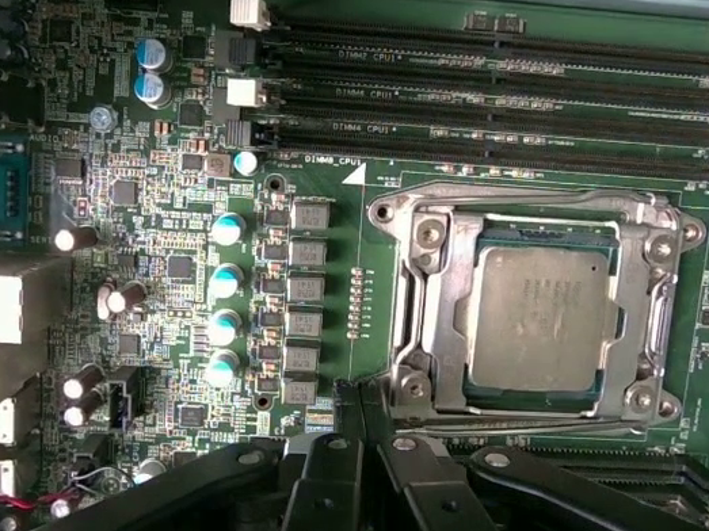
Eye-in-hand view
**For my lab report, what is the width of the cpu at column 537, row 317 (millimeters)? Roughly is fine. Use a full sentence.**
In reality, the cpu at column 537, row 317 is 42 mm wide.

**For the log: distance between the small capacitors at column 224, row 291 and the green motherboard at column 171, row 286 (millimeters)? Roughly is fine. Use a full sentence.**
Between the small capacitors at column 224, row 291 and the green motherboard at column 171, row 286, the distance is 19 mm.

